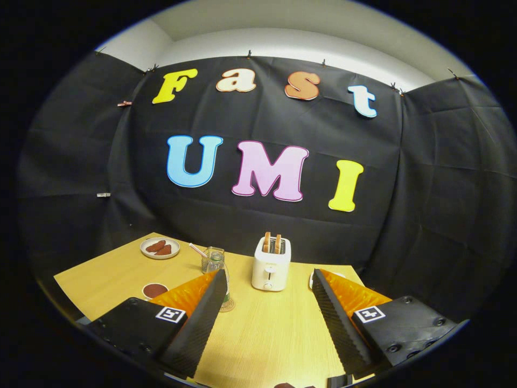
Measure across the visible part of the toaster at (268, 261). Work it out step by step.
Real size ≈ 11.4 cm
Edge pixels: (254, 259), (289, 265)
Apparent size = √((289 - 254)² + (265 - 259)²) = 36 px
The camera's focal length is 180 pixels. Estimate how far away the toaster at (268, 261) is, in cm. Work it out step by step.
Distance from the camera = focal length · real size / apparent size = 180 · 11.4 / 36 = 57.0 cm
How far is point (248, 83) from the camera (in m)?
0.775
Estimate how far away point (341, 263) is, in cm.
89.8
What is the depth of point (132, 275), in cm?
45.1
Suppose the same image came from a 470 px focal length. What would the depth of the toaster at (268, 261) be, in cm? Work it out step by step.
Distance from the camera = focal length · real size / apparent size = 470 · 11.4 / 36 = 148.8 cm
